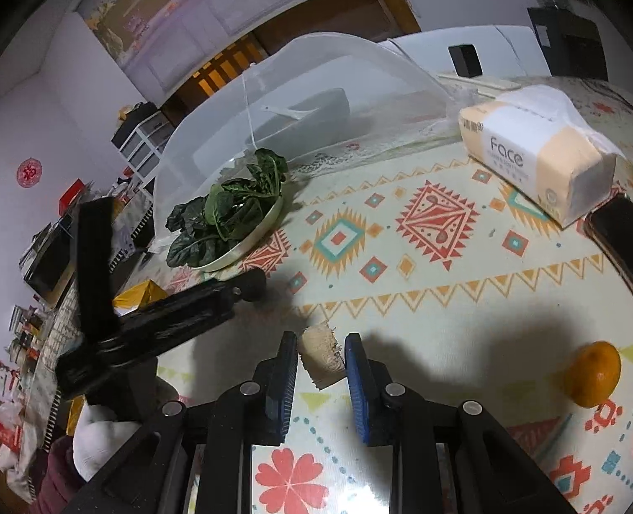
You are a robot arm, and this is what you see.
If you measured straight from the pale cut fruit chunk seen at [320, 355] to point [178, 363] with a ruler, what would you get (cm)? A rough figure will do. Tell me briefly. Around 21 centimeters.
If you measured straight from point [428, 284] to point [211, 114] with a ruler, what would you get (cm)? A rough figure will do. Tell me briefly. Around 51 centimeters.
If you measured straight from point [282, 458] to point [438, 140] with a ruler, what would you get (cm)? A rough figure will do. Tell me briefly. Around 35 centimeters.
If you measured straight from point [259, 314] to point [410, 312] with a ruler, what would you get (cm)? A rough figure will do. Tell me briefly. Around 13 centimeters.
Estimate how far from the lens the pale cut fruit chunk seen at [320, 355] is. Answer in cm. A rough figure will do. Tell me briefly. Its depth is about 11 centimeters.
Tell me how far into the scene point [178, 363] sits, measured from the camera. Answer in cm. A rough figure will do. Tell me briefly. Around 24 centimeters.
